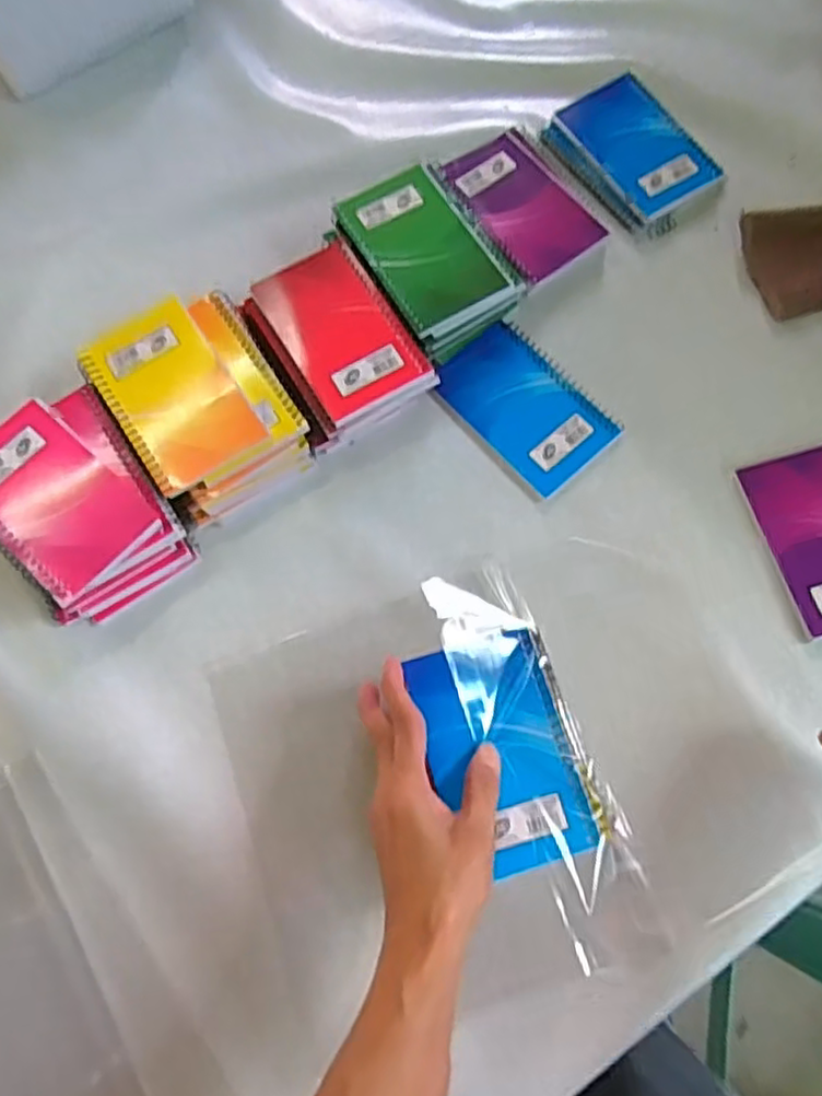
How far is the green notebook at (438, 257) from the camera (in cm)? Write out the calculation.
Opposite edges: (371, 186), (477, 328)
Real size ~ 13.4 cm
Size in the image = sqrt((477 - 371)**2 + (328 - 186)**2) = 177 px
Focal length ~ 750 px
Depth = focal length * real size / size in the image = 750 * 13.4 / 177 = 56.8 cm
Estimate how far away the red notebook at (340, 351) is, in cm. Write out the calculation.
Opposite edges: (287, 266), (378, 410)
Real size ~ 12.3 cm
Size in the image = sqrt((378 - 287)**2 + (410 - 266)**2) = 170 px
Depth = focal length * real size / size in the image = 750 * 12.3 / 170 = 54.3 cm
